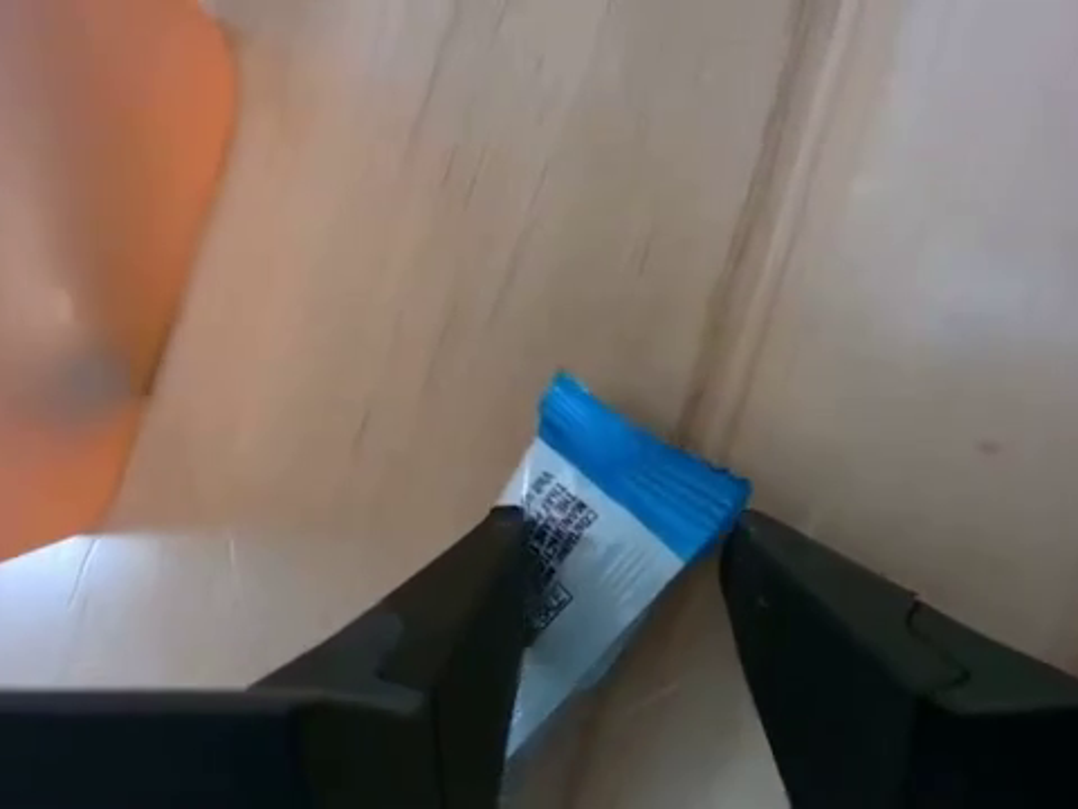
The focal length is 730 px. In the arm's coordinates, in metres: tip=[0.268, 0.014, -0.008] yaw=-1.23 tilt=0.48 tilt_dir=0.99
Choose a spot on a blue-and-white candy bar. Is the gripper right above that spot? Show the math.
Blue-and-white candy bar: pixel (611, 529)
Where the gripper would land: (630, 538)
Error right in the image ≈ 0.000 m
Error up in the image ≈ 0.003 m
Image right, in the arm's axes = (cos(yaw), sin(yaw)) = (cos(-1.23), sin(-1.23)) = (0.334, -0.942)
Image up, in the arm's axes = (-sin(yaw), cos(yaw)) = (0.942, 0.334)
Move = error right × image right + error up × image up = 0.000 × (0.334, -0.942) + 0.003 × (0.942, 0.334) = (0.003, 0.001) m
Target = tip + move = (0.268, 0.014) + (0.003, 0.001) = (0.271, 0.015) m
Length of the move = √(0.003² + 0.001²) = 0.003 m
Lined up (within 0.02 m)? 0.003 < 0.02, so yes
